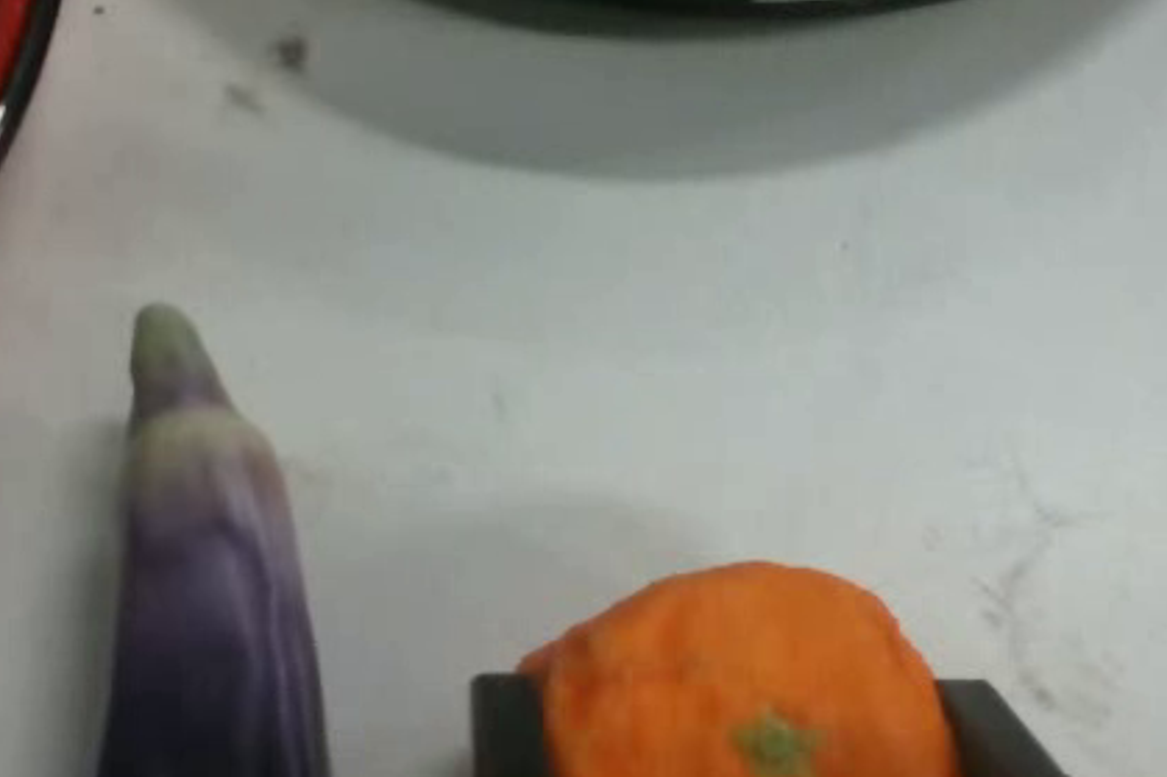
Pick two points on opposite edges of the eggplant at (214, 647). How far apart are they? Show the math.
Physical size ≈ 2.4 cm
Edges: (116, 639), (316, 657)
Size in the image = √((316 - 116)² + (657 - 639)²) = 201 px
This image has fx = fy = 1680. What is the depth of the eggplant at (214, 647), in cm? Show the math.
Distance from the camera = focal length · physical size / size in the image = 1680 · 2.4 / 201 = 20.1 cm
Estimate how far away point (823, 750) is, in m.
0.16
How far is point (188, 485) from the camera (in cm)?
20.1
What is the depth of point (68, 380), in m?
0.25
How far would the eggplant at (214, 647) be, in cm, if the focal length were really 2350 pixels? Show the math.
Distance from the camera = focal length · physical size / size in the image = 2350 · 2.4 / 201 = 28.1 cm
